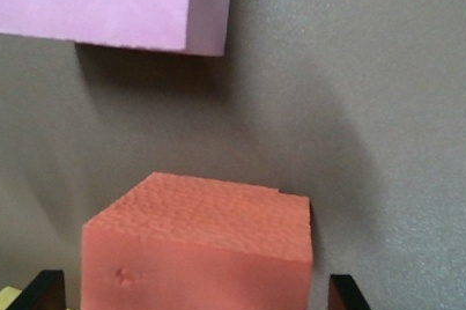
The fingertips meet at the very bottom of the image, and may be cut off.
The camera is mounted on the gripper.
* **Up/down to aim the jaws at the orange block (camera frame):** Up.
